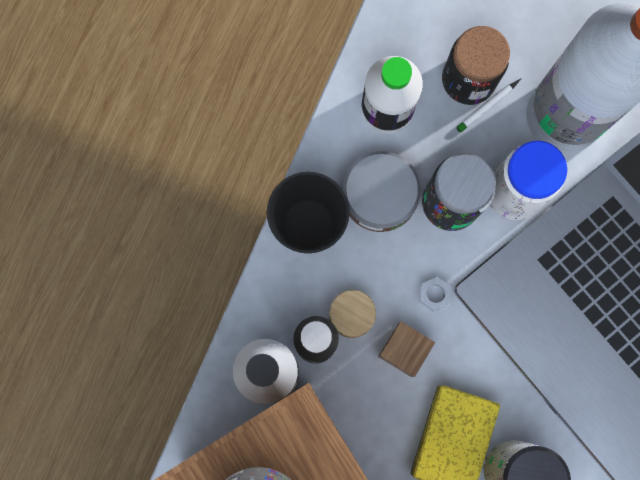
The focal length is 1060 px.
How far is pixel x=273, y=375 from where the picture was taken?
96.1 centimeters
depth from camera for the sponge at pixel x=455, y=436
110.0 centimeters
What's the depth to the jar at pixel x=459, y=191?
105.4 centimeters
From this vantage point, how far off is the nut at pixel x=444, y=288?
114.2 centimeters
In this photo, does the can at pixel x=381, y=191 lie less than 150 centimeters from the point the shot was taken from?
Yep
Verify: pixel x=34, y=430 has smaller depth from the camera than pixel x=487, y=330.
Nope
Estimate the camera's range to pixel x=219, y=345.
114.9 centimeters
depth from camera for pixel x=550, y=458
101.5 centimeters
